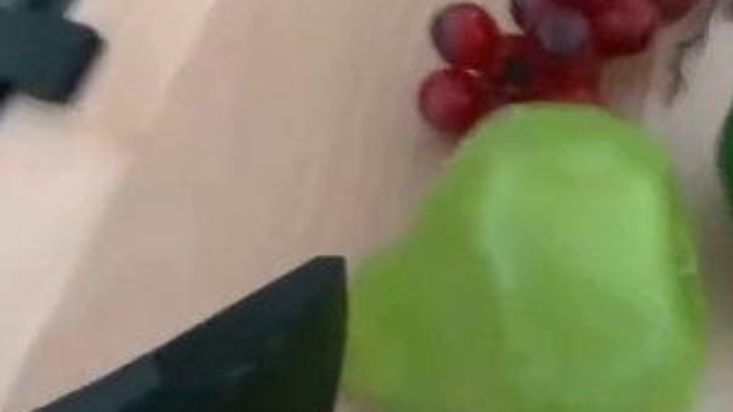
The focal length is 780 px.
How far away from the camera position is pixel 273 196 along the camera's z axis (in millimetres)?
224

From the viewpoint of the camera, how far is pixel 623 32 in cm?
19.5

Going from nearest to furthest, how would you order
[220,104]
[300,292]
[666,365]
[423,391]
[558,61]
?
[300,292] < [666,365] < [423,391] < [558,61] < [220,104]

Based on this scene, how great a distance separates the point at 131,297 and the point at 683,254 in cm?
14.1

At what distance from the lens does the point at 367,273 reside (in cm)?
17.5

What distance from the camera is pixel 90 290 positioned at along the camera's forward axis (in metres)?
0.22

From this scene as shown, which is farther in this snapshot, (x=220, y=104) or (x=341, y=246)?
(x=220, y=104)

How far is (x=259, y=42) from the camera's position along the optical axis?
24.7cm

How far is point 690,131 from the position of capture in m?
0.22

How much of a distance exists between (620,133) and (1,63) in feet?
0.61

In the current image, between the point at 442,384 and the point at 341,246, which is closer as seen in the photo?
the point at 442,384

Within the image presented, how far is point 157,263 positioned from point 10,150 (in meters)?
0.06

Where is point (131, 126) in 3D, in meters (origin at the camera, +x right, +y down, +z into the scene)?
(-0.067, -0.024, 0.239)

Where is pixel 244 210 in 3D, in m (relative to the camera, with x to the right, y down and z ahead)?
(-0.032, 0.001, 0.222)

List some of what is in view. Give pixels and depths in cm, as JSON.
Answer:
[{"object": "green pear", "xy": [534, 280], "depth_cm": 14.0}]

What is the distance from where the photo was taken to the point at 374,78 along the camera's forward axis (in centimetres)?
23.6

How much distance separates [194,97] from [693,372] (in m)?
0.16

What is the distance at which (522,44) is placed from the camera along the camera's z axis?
203mm
